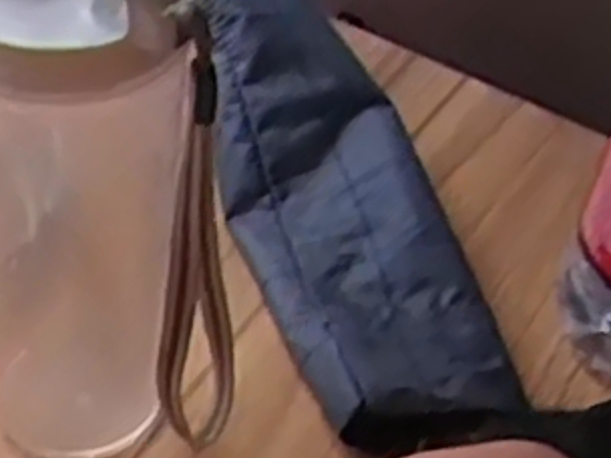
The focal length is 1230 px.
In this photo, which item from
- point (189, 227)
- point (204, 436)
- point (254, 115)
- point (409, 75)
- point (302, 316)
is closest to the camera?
point (189, 227)

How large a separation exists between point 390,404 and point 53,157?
140 millimetres

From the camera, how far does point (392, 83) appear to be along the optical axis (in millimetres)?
589

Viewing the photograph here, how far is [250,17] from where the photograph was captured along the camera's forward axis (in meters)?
0.51

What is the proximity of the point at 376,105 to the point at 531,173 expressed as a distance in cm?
7.3

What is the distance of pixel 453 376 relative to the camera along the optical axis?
42.5 cm

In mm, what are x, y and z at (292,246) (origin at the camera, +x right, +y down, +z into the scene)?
(-5, 7, 470)

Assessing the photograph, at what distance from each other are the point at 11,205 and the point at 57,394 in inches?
2.68

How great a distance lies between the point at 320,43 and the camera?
52.1 cm

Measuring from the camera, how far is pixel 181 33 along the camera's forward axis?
0.926ft

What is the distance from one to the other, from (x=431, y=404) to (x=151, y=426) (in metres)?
0.09

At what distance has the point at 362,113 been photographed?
50.1cm

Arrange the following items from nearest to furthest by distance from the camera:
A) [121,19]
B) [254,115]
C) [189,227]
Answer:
[121,19]
[189,227]
[254,115]

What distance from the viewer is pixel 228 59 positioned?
512 mm

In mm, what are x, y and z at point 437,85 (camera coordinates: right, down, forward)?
(60, -66, 575)

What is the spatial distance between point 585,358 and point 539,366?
0.02 metres

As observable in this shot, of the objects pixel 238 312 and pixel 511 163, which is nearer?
pixel 238 312

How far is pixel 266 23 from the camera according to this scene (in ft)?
1.68

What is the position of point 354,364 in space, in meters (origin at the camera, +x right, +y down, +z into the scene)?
(0.017, 0.046, 0.412)

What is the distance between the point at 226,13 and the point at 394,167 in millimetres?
99

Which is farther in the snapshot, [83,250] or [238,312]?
[238,312]

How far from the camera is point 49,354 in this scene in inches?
16.86

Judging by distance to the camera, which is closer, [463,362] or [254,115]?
[463,362]
